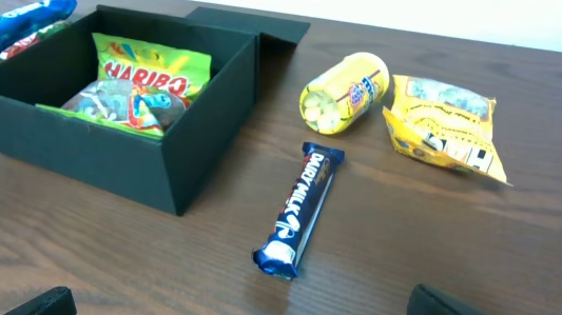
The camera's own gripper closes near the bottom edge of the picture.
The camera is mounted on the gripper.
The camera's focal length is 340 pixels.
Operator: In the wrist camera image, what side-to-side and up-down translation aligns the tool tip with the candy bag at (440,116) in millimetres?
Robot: right: 181 mm / up: 3 mm
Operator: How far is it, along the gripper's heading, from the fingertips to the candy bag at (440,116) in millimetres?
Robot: about 233 mm
